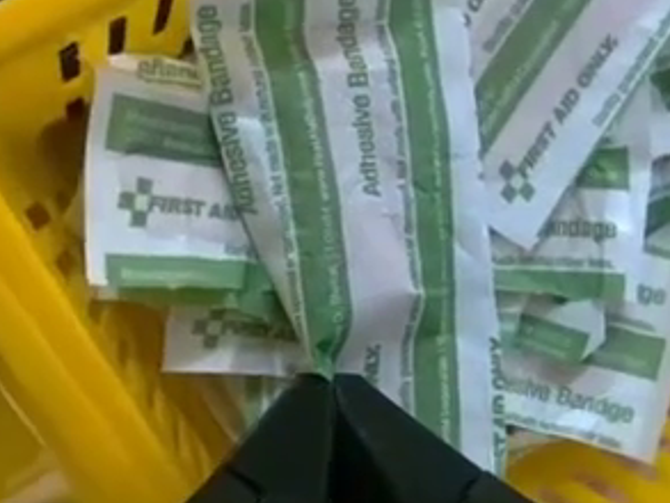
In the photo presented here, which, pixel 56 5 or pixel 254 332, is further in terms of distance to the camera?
pixel 254 332

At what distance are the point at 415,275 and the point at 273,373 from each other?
0.089 ft

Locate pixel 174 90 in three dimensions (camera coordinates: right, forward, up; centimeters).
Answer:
(-2.4, 10.9, 2.4)

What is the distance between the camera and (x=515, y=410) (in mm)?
116

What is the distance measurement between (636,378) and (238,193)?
0.07 m

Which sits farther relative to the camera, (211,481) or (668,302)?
(668,302)

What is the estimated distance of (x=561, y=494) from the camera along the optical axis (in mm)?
133

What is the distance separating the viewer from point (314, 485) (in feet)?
0.23

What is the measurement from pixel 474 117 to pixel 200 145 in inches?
1.59

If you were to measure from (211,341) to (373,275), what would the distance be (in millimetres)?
28

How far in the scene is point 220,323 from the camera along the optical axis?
11.5 cm

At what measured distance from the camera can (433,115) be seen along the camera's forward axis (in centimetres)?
11.0

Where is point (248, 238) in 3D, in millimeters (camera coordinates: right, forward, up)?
(-13, 111, 2)

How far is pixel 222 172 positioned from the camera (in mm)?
111

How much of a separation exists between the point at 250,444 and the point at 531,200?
60mm

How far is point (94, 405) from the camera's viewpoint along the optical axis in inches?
3.50

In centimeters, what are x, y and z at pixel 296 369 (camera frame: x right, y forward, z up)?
(-0.6, 11.5, -1.8)

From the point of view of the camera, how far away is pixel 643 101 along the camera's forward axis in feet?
0.40

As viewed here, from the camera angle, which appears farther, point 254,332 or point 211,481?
point 254,332

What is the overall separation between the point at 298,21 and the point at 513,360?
0.06 meters

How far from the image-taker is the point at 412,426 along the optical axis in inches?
3.47
